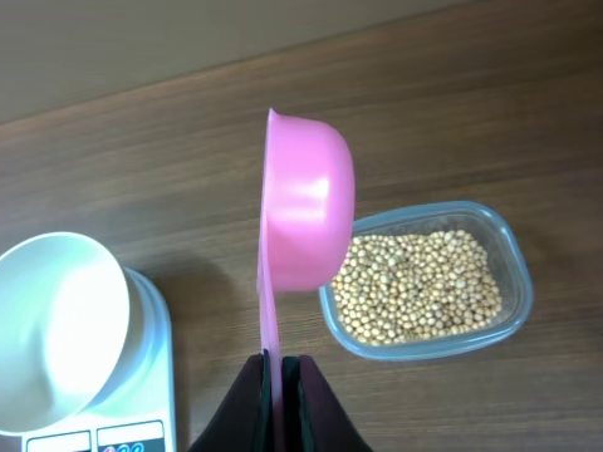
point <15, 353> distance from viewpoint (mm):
374
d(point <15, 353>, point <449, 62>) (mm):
563
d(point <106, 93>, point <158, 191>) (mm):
190
